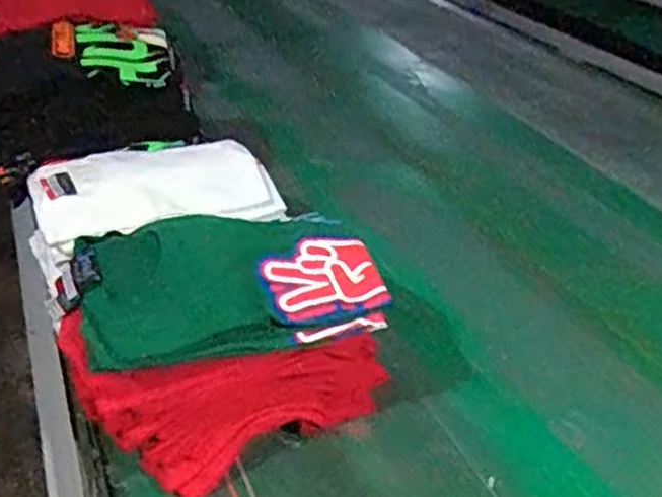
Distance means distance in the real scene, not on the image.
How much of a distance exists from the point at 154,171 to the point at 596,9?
715 millimetres

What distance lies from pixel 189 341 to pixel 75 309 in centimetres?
11.5

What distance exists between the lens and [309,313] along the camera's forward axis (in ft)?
2.46

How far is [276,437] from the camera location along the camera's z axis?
793 millimetres

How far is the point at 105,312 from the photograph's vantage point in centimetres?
73.2

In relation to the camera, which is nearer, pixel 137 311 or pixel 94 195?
pixel 137 311

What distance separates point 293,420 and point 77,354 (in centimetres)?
23.0

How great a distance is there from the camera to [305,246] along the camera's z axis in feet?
2.60

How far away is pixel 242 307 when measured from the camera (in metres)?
0.74

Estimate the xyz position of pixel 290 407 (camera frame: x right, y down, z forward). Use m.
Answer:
(-0.042, 0.166, 0.800)

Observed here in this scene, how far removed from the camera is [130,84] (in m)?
1.17

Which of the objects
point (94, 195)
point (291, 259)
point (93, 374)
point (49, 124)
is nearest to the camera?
point (93, 374)

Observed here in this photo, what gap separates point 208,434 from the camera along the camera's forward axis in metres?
0.78

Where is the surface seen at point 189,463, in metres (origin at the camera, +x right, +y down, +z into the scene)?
(-0.143, 0.216, 0.772)

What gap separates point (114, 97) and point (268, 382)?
61.9 centimetres

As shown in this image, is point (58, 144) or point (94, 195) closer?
point (94, 195)

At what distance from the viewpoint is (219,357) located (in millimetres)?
764

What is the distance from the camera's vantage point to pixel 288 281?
0.76m

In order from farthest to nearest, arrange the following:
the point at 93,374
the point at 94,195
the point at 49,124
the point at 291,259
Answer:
1. the point at 49,124
2. the point at 94,195
3. the point at 291,259
4. the point at 93,374

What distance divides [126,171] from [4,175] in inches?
8.32

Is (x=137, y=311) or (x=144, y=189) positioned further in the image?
(x=144, y=189)

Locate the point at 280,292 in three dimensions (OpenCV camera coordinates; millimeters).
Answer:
(-50, 43, 754)

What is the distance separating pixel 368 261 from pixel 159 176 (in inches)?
13.64
